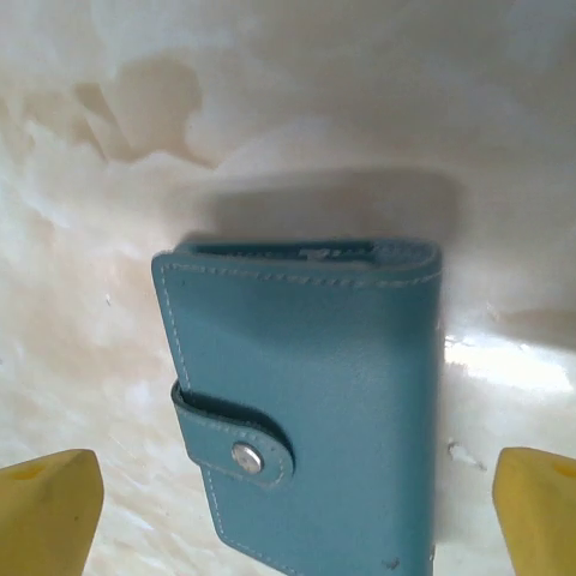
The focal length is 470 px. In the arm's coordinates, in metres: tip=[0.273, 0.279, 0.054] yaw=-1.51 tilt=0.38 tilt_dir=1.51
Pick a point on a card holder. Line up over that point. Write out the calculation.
Card holder: at (315, 397)
Going straight down, the gripper lands at: (328, 414)
Error right in the image ≈ -0.003 m
Error up in the image ≈ 0.003 m
Image right, in the arm's axes = (cos(yaw), sin(yaw)) = (cos(-1.51), sin(-1.51)) = (0.061, -0.998)
Image up, in the arm's axes = (-sin(yaw), cos(yaw)) = (0.998, 0.061)
Move = error right × image right + error up × image up = -0.003 × (0.061, -0.998) + 0.003 × (0.998, 0.061) = (0.003, 0.003) m
New position = tip + move = (0.273, 0.279) + (0.003, 0.003) = (0.276, 0.282) m
Distance to move = √(0.003² + 0.003²) = 0.004 m
Lined up already (within 0.02 m)? 0.004 < 0.02, so yes
